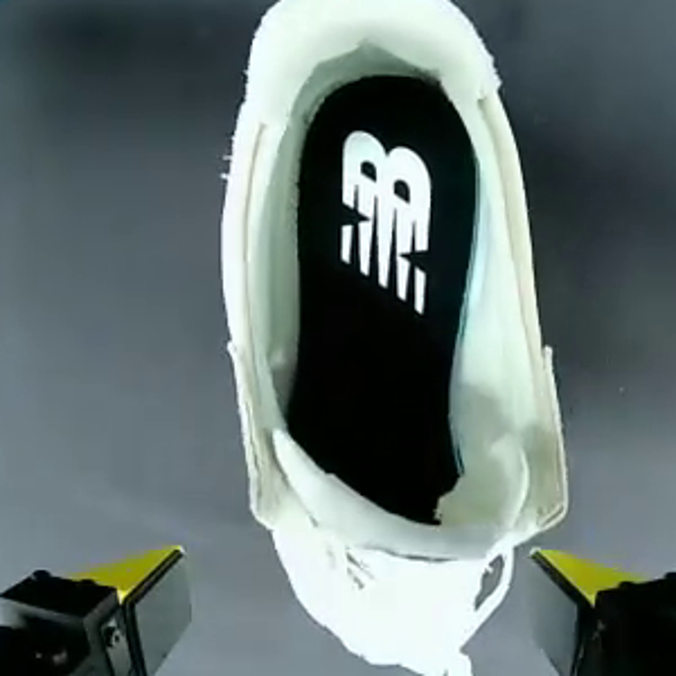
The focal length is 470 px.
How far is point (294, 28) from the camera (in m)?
0.067
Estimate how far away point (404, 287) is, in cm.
15.6
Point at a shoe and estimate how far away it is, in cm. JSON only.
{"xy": [393, 359], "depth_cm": 16.8}
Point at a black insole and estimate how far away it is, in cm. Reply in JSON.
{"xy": [386, 156], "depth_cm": 13.7}
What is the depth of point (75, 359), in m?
0.215
